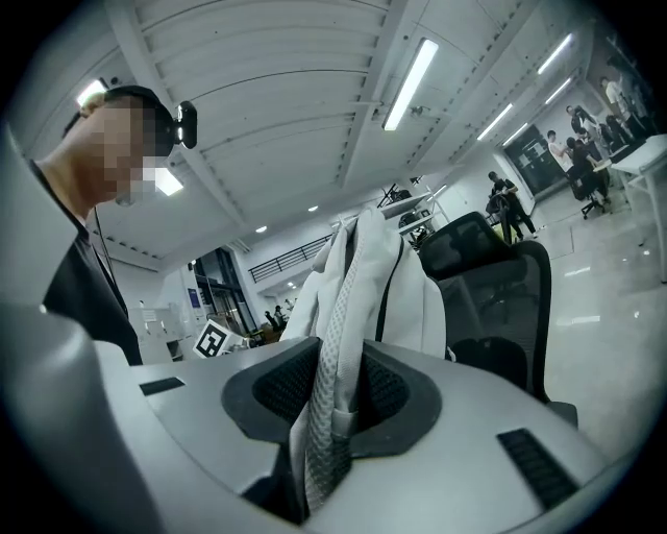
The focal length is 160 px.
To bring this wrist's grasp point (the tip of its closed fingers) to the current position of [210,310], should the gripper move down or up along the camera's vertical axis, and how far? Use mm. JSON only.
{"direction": "down", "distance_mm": 1331}

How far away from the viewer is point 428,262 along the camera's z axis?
0.59m

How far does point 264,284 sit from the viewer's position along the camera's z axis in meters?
5.88

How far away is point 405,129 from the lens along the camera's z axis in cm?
216.5

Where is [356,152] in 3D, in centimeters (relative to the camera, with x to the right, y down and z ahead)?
(33.5, -166.3, 208.7)

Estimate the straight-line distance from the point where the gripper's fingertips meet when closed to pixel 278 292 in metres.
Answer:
7.06

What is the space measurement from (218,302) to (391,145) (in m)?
6.26

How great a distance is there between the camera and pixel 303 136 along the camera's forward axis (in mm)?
1654

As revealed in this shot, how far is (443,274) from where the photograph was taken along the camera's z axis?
0.57 metres

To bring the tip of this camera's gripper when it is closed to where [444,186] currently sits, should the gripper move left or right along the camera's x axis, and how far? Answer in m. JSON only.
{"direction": "right", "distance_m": 4.140}

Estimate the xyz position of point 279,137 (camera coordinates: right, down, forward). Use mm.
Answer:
(-650, -1489, 1519)

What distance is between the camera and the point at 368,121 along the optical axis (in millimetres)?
1568

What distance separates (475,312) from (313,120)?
2.27 metres

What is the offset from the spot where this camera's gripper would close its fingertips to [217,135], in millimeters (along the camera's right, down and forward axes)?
(-1169, -1334, 986)

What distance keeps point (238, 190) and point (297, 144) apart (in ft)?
3.48

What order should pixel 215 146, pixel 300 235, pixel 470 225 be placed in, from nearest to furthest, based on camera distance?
pixel 470 225 < pixel 215 146 < pixel 300 235

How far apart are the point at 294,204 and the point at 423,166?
3515 mm

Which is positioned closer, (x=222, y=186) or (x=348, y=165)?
(x=222, y=186)

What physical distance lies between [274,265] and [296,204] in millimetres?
3850

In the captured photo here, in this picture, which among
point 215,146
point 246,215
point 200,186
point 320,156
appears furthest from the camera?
point 246,215

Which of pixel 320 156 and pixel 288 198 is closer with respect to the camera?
pixel 320 156

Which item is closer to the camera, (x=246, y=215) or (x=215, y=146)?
(x=215, y=146)

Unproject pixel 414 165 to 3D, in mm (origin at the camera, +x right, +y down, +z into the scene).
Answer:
(1917, -2353, 3209)

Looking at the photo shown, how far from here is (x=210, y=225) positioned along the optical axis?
227.1cm

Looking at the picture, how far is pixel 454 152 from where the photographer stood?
11.076ft

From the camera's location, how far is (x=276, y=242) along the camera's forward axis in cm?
609.3

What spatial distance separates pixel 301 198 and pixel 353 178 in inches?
46.21
